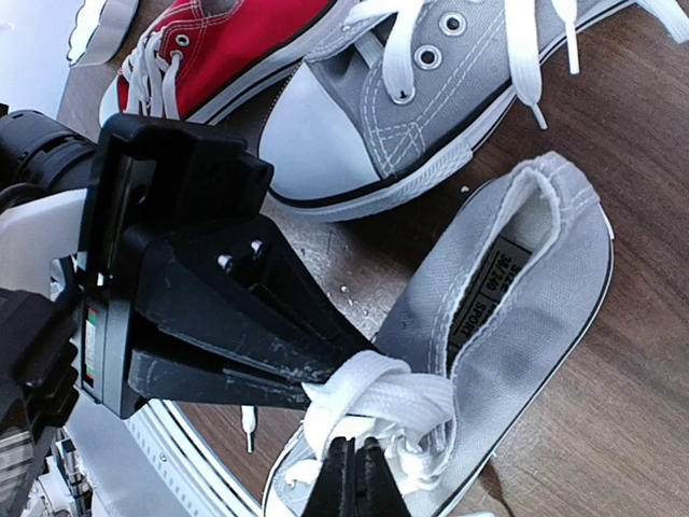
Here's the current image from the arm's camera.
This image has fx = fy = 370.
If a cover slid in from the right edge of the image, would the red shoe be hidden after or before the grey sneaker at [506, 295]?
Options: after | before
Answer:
after
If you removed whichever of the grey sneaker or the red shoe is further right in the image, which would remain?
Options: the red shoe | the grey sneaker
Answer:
the red shoe
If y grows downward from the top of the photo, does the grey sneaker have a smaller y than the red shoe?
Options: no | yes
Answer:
no
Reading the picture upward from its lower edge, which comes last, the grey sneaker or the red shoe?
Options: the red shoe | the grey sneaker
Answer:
the red shoe
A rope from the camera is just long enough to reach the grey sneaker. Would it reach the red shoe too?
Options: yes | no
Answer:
no
